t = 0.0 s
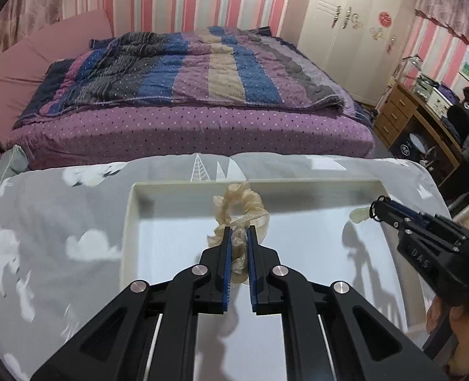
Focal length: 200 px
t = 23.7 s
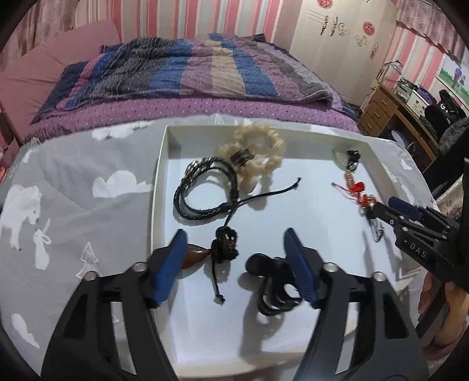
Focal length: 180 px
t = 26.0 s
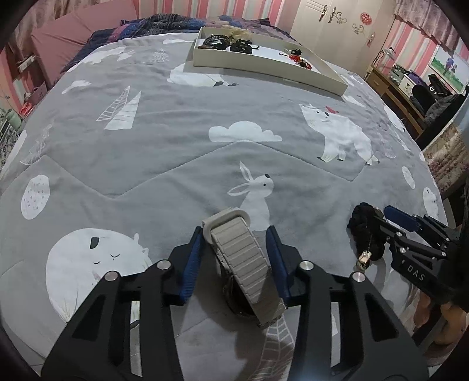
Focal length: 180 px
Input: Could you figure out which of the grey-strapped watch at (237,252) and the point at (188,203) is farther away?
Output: point at (188,203)
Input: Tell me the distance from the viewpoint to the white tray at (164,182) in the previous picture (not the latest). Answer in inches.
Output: 6.8
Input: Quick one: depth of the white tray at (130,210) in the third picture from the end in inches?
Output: 6.5
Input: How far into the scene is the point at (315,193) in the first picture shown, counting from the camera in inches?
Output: 8.9
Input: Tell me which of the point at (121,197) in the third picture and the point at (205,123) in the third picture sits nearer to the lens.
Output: point at (121,197) in the third picture
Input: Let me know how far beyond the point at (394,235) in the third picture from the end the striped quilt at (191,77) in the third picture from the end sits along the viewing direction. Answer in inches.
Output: 24.2
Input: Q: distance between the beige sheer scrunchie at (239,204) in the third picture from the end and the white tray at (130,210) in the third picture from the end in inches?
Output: 4.1
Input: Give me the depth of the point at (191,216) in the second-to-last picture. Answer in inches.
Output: 6.5
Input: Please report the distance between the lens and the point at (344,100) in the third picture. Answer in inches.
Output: 12.3
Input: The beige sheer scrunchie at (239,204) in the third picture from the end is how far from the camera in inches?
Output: 5.3
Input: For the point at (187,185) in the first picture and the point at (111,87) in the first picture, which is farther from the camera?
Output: point at (111,87) in the first picture
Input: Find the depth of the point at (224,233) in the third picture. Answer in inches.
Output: 3.7
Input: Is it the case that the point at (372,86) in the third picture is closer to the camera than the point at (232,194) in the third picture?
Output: No
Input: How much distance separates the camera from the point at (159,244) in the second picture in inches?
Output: 5.4
